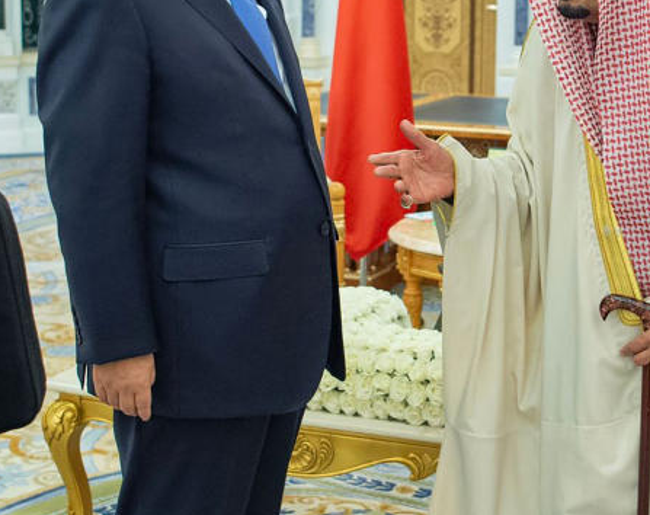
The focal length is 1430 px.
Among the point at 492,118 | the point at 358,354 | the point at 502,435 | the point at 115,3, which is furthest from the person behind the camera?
the point at 492,118

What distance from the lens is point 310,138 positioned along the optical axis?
227 centimetres

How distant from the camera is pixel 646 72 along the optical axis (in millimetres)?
2312

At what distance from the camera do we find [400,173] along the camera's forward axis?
7.87 feet

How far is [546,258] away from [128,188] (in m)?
0.80

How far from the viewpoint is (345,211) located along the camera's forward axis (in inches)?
195

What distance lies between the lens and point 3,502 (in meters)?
3.87

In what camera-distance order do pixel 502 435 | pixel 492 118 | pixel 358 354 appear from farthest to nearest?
1. pixel 492 118
2. pixel 358 354
3. pixel 502 435

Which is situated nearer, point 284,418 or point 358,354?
point 284,418

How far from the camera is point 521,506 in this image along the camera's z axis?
252 centimetres

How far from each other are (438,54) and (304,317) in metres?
9.01

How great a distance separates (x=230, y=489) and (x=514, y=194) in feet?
2.36

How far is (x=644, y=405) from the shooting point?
236 cm

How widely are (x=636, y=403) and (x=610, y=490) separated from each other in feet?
0.49

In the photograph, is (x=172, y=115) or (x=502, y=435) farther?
(x=502, y=435)

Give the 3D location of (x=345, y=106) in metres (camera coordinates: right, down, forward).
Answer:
(0.07, -0.54, 5.20)

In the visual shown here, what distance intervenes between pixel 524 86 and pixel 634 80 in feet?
0.84

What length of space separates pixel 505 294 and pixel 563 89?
373 mm

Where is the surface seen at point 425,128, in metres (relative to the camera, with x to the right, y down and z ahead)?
(0.43, -0.55, 6.11)

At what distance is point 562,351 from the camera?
2.42 m

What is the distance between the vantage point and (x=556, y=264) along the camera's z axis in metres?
2.45

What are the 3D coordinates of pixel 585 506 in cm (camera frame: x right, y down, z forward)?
(43, 42, 239)

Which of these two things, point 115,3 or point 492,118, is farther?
point 492,118
